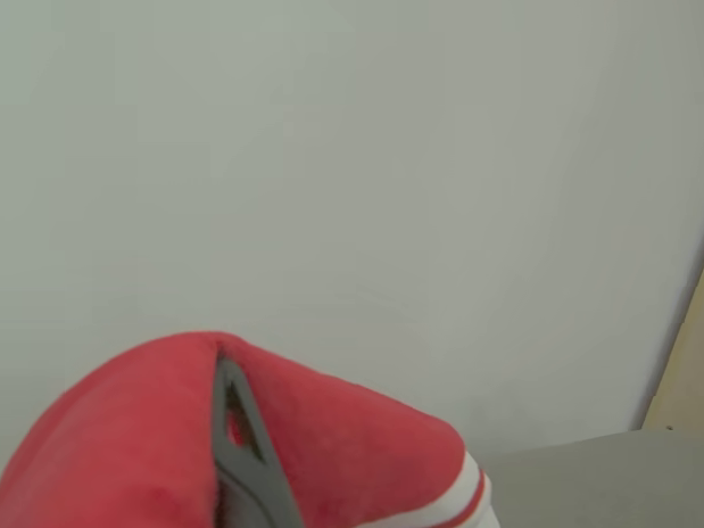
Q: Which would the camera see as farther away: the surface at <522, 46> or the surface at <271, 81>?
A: The surface at <522, 46>.
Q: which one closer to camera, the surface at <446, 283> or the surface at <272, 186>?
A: The surface at <272, 186>.
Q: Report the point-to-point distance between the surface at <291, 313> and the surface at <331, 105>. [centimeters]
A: 24.7 cm.
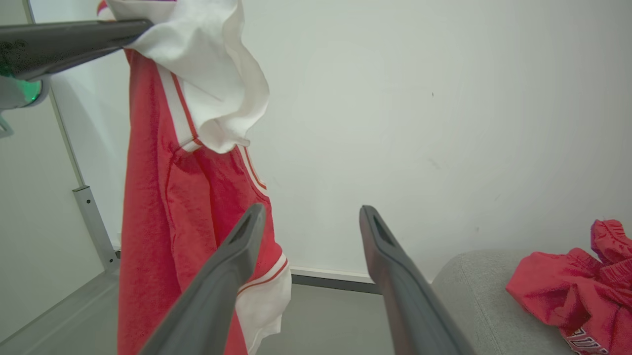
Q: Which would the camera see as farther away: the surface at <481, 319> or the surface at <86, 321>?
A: The surface at <86, 321>.
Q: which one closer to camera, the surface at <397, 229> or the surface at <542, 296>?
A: The surface at <542, 296>.
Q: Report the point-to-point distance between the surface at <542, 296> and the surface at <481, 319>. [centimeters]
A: 8.0 cm.
